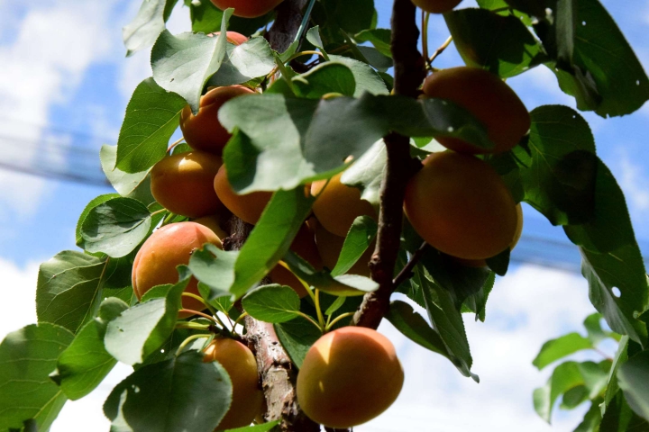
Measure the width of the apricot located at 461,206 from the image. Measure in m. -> 0.047 m
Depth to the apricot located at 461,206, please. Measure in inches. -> 16.3 in
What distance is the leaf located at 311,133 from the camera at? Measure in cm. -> 37.6 cm
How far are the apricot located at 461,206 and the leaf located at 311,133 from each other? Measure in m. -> 0.075 m
